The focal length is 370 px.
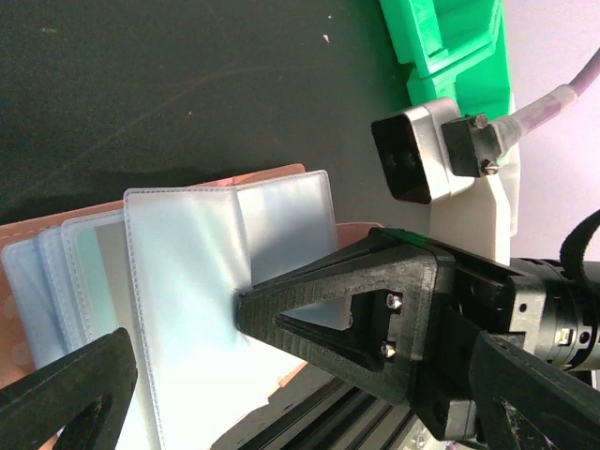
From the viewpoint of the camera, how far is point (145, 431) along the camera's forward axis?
11.8cm

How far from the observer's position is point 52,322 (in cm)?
10.1

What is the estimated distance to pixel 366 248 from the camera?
0.558ft

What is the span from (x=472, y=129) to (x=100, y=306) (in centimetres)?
13.9

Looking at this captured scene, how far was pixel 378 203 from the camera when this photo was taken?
0.302m

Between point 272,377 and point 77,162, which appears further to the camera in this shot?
point 272,377

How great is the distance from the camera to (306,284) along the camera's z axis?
0.146 m

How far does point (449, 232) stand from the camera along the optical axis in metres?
0.173

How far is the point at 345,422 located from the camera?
256 millimetres

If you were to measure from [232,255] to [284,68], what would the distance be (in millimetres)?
116

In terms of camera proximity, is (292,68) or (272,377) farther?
(292,68)

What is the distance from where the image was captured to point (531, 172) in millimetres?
655

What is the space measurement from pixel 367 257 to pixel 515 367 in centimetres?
8.3

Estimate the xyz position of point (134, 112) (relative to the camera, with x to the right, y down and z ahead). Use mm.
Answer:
(-60, -42, 132)

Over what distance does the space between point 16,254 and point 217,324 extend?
0.071 m

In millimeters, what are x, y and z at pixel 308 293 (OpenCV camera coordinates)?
(3, 26, 146)

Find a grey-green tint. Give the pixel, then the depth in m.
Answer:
(97, 273), 0.107 m

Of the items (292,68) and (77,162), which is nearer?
(77,162)
